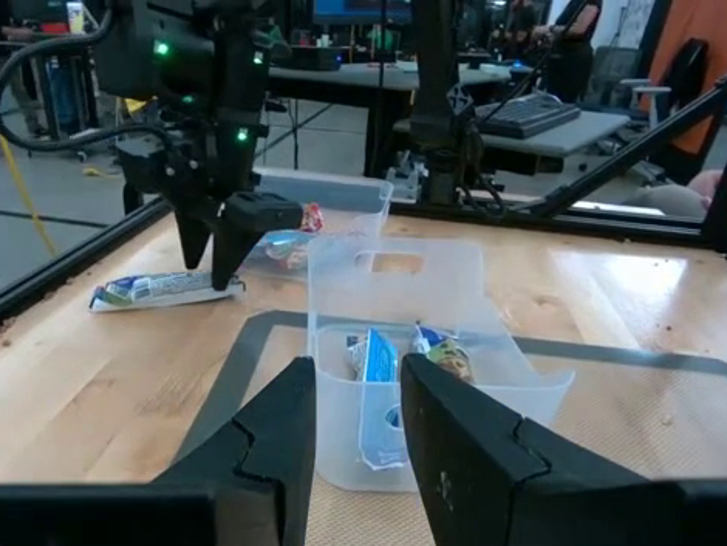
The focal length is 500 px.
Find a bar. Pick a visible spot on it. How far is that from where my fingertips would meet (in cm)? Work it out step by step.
Where the fingertips would meet: pixel (355, 371), depth ≈ 11.0 cm
Bar: pixel (163, 290), depth ≈ 45.1 cm
Ahead = object depth - fingertip depth = 45.1 - 11.0 = 34.1 cm
Right of the fingertips ≈ -14.2 cm
Down from the fingertips ≈ -1.4 cm
Straight-line distance = √(ahead² + right² + down²) = √(34.1² + (-14.2)² + (-1.4)²) = 37.0 cm
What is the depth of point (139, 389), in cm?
36.0
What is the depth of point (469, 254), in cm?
40.5
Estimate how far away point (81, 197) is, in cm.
353.3
